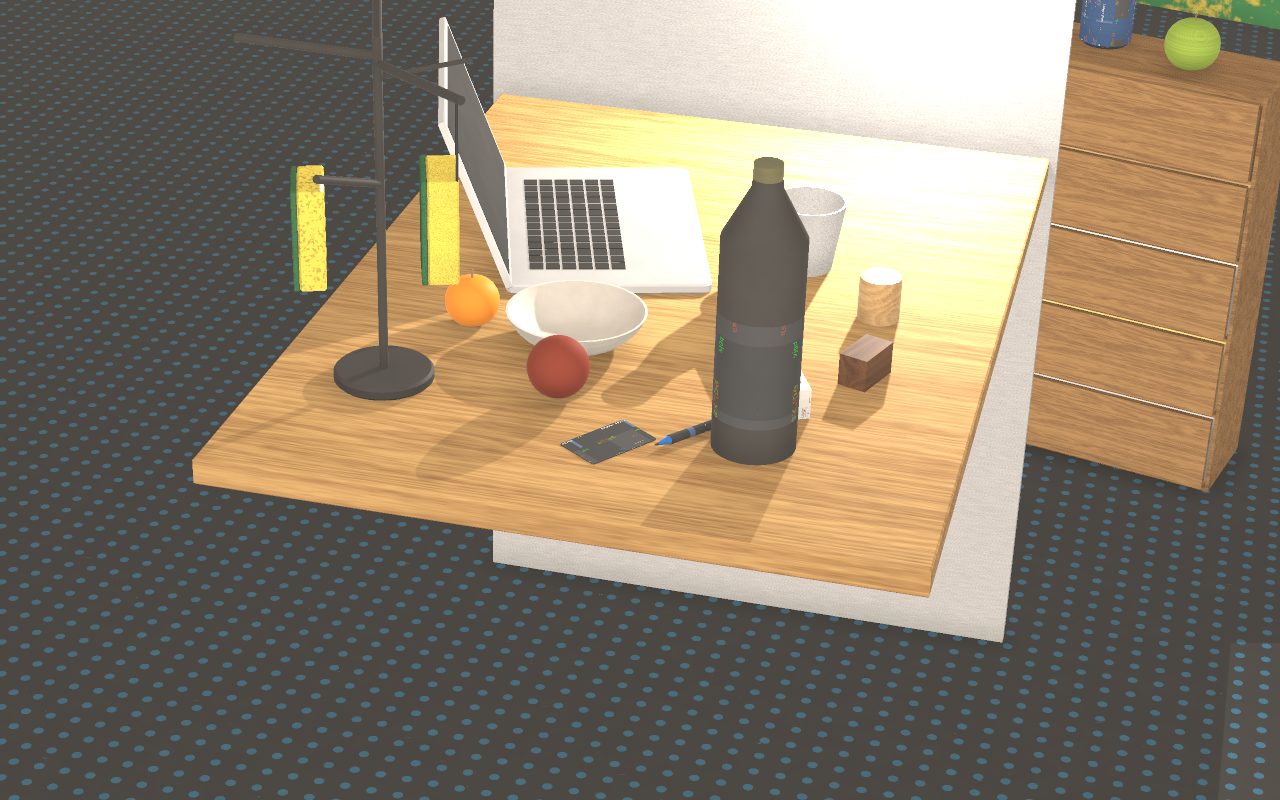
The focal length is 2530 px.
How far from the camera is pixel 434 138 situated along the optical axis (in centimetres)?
527.1

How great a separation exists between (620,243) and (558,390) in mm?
398

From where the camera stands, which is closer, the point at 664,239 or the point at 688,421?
the point at 688,421

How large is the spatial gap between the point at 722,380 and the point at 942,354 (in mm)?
360

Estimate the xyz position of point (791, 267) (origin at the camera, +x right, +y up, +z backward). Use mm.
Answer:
(147, 129, -2460)

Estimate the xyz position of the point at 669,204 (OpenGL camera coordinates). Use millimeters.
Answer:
(36, 239, -3100)

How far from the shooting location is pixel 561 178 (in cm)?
316.2

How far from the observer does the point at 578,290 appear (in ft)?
9.307

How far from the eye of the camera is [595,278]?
2.906m

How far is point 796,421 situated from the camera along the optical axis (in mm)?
2564

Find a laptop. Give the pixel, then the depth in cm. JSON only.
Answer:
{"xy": [572, 209], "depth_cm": 307.8}

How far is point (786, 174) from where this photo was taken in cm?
322.5

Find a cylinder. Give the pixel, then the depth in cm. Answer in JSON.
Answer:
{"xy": [879, 296], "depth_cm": 282.5}

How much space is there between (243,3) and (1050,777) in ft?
10.944

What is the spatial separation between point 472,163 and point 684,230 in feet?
0.951

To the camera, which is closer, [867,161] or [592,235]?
[592,235]

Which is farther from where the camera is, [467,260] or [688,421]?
[467,260]

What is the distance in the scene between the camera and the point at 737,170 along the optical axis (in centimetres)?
323.2

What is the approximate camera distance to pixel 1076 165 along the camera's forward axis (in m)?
3.912
